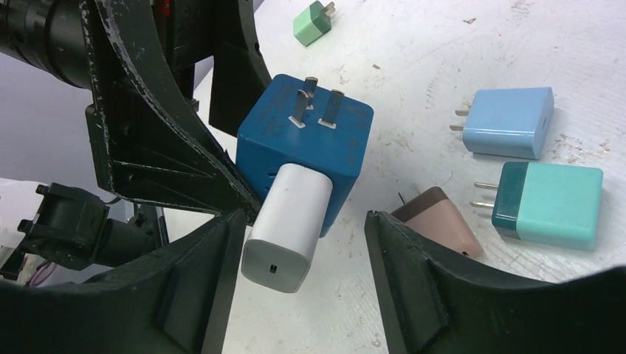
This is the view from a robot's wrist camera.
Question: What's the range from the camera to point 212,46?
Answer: 8.0 in.

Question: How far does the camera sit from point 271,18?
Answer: 22.0 in.

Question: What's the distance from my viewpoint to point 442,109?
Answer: 10.3 in.

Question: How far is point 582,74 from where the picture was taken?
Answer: 8.1 in.

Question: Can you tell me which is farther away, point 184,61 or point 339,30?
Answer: Point 339,30.

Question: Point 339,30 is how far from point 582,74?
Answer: 10.7 in.

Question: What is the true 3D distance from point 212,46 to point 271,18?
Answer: 15.9 in.

